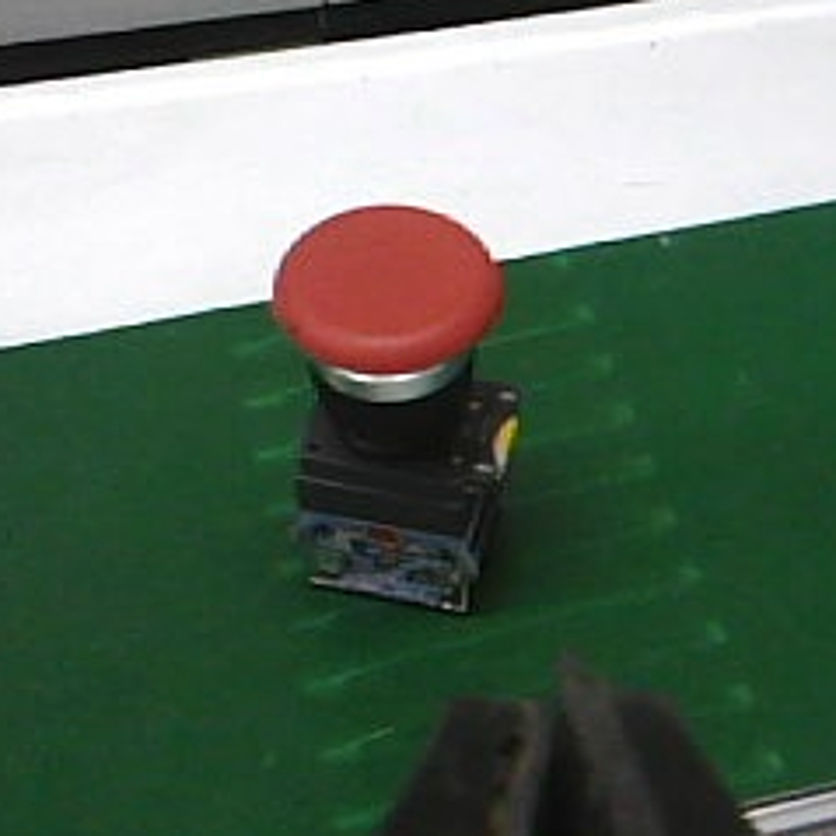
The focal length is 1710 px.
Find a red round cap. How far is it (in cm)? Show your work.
Position in the image: (386, 292)
Edge pixels: (274, 290), (501, 290)
Apparent span = 501 − 274 = 227 px
Real span ≈ 3.7 cm
Depth = focal length × real span ÷ apparent span = 1710 × 3.7 ÷ 227 = 27.9 cm
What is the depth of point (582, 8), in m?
0.580
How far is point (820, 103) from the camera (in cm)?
54.4
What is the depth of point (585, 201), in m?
0.513
